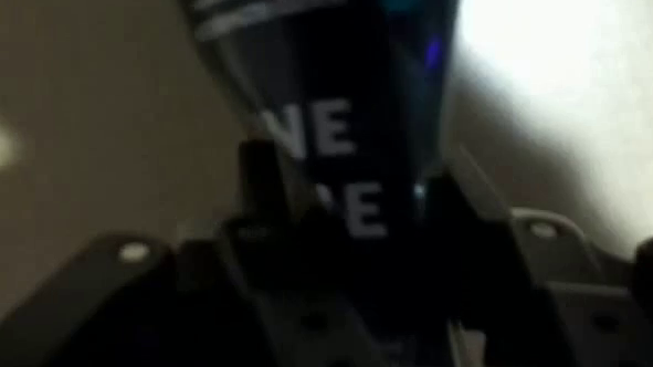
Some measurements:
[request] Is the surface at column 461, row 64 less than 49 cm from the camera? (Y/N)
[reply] Y
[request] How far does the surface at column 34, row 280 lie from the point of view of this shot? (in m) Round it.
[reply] Approximately 0.22 m.
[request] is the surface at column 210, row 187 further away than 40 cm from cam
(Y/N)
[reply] N
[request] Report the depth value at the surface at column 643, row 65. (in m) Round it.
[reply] About 0.22 m.
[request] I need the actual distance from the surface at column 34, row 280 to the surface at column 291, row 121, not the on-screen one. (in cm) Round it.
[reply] Around 11 cm.
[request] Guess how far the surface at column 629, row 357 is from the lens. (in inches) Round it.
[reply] It's roughly 4 in from the lens.
